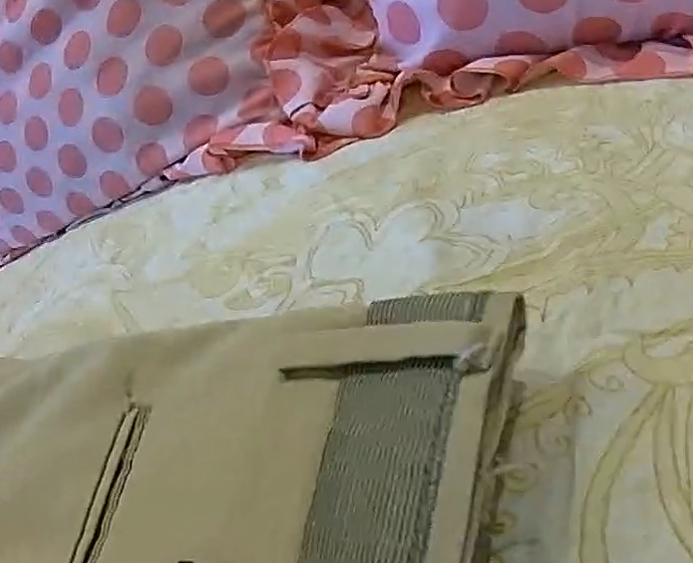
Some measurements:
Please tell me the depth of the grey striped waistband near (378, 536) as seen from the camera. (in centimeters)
Roughly 10.5 cm from the viewpoint.
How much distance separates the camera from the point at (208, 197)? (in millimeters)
Close to 354 mm.
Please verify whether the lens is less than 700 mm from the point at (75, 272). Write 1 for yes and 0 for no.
1
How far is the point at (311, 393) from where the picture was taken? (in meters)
Roughly 0.144 m from the viewpoint.
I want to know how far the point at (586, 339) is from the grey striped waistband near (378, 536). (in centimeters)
Estimated: 7.9 cm.
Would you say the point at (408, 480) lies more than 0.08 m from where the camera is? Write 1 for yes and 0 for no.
1
